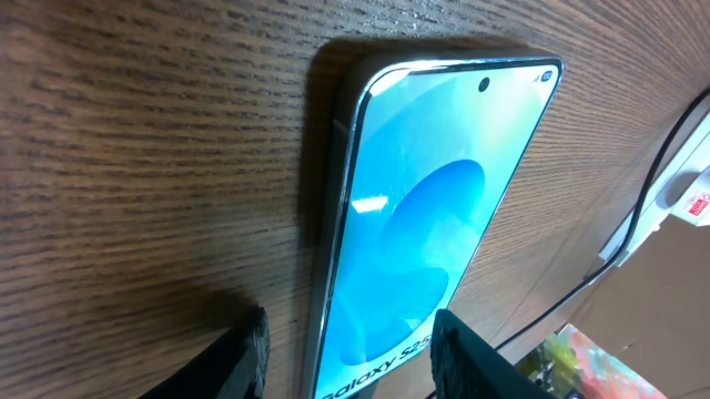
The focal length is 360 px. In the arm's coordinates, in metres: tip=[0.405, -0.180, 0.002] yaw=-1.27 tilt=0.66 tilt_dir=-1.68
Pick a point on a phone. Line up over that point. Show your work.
Phone: pixel (439, 112)
Where the gripper would land: (338, 309)
Gap right in the picture ≈ 0.025 m
Gap up in the picture ≈ 0.053 m
Picture right, in the arm's axes = (cos(yaw), sin(yaw)) = (cos(-1.27), sin(-1.27)) = (0.296, -0.955)
Picture up, in the arm's axes = (-sin(yaw), cos(yaw)) = (0.955, 0.296)
Move = gap right × picture right + gap up × picture up = 0.025 × (0.296, -0.955) + 0.053 × (0.955, 0.296) = (0.058, -0.008) m
Goal = tip + move = (0.405, -0.180) + (0.058, -0.008) = (0.463, -0.188) m
Length of the move = √(0.058² + (-0.008)²) = 0.059 m
Lined up before moving (within 0.02 m)? 0.059 ≥ 0.02, so no
